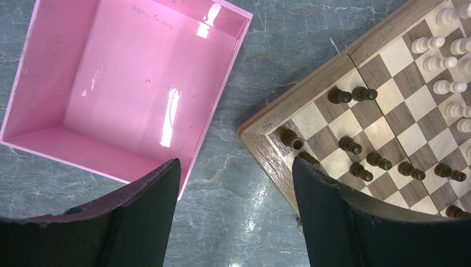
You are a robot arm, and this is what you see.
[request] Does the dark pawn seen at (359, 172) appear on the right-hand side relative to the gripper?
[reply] yes
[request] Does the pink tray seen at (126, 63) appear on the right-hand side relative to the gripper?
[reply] no
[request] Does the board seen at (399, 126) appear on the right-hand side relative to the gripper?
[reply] yes
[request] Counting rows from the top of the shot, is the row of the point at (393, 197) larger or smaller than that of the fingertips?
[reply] The row number is larger for the point at (393, 197).
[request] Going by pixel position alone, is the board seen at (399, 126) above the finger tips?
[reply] Yes.
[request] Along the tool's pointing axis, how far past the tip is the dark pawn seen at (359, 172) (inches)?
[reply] The dark pawn seen at (359, 172) is 2.2 in ahead.
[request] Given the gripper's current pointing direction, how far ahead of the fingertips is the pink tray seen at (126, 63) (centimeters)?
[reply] Around 13.5 cm to go.
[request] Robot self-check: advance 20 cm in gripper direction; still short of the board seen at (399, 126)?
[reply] no
